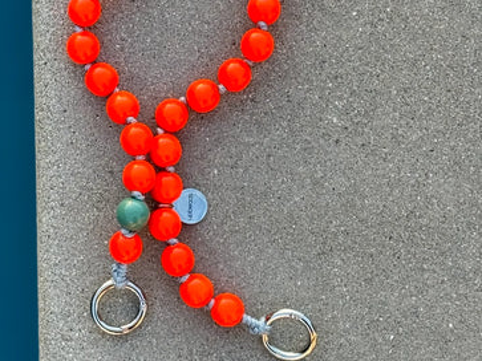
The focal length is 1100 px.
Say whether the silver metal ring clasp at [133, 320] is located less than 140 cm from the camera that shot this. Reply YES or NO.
YES.
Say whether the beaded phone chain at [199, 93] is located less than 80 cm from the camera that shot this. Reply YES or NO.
YES.
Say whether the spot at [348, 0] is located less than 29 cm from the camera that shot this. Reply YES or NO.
NO.
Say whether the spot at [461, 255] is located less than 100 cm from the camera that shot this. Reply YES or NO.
YES.
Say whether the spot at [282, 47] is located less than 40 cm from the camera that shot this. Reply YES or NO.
NO.
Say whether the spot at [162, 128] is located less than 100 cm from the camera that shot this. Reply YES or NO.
YES.
